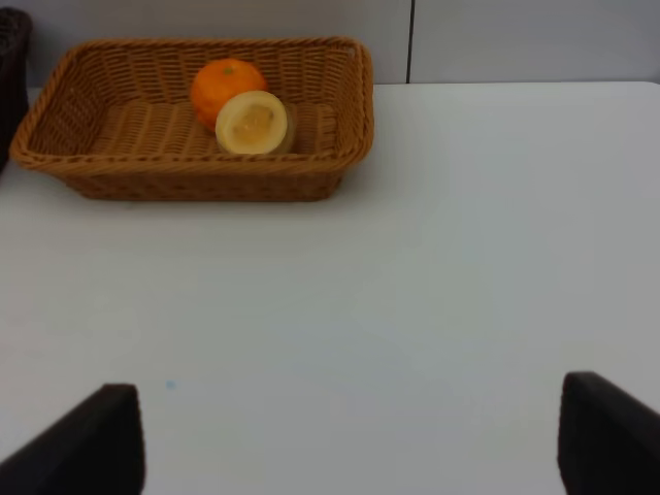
The distance between the lens and the tan basket located at column 196, row 170 is 47.2 cm.
Of the pair pixel column 433, row 45 and pixel column 142, row 287, the one farther out is pixel column 433, row 45.
Pixel column 586, row 125 is at a depth of 59.1 cm.
Pixel column 113, row 262 lies at a distance from the tan basket located at column 196, row 170 of about 10.0 cm.
The picture puts pixel column 113, row 262 at a depth of 49.1 cm.
When pixel column 144, row 388 and pixel column 594, row 424 are compared by camera distance, the farther is pixel column 144, row 388.
Between pixel column 594, row 424 and pixel column 433, row 45, the distance is 56.0 cm.
In camera coordinates, pixel column 119, row 304 has a depth of 46.1 cm.
